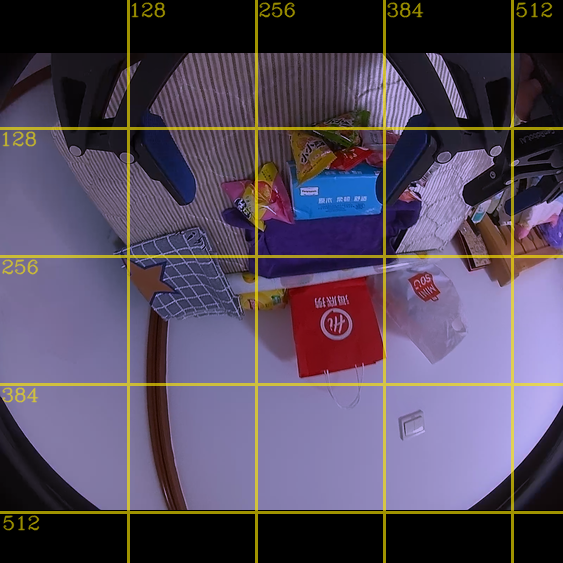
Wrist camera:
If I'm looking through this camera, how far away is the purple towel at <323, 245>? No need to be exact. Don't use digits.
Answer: fifty centimetres
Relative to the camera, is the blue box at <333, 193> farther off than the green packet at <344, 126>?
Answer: yes
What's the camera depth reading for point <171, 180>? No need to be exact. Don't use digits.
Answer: eight centimetres
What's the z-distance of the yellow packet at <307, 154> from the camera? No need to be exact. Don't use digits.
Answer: twenty-four centimetres
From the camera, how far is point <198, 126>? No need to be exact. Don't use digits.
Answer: twenty-four centimetres
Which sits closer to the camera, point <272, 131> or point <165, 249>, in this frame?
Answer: point <272, 131>
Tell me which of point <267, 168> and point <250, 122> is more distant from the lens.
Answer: point <267, 168>
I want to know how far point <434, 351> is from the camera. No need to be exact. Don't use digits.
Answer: forty-three centimetres
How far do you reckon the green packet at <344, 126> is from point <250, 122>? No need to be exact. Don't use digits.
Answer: thirteen centimetres
